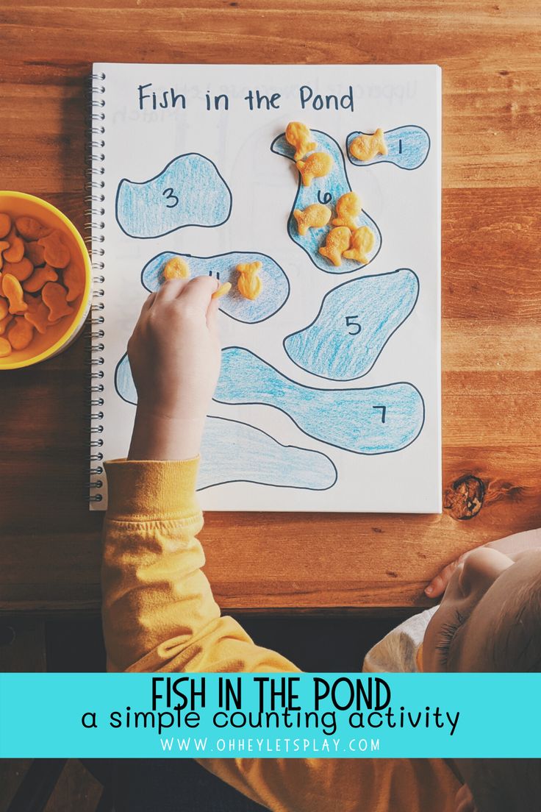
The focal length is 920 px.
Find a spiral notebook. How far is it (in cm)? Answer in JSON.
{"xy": [306, 258], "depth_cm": 58.1}
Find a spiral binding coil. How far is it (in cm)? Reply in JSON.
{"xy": [97, 268], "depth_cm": 57.8}
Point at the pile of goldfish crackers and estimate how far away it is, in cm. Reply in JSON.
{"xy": [344, 205], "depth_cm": 58.0}
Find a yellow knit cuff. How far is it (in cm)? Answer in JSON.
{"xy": [151, 489], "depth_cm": 52.6}
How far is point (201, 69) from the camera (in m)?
0.581
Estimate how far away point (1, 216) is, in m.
0.551
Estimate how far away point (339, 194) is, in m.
0.585
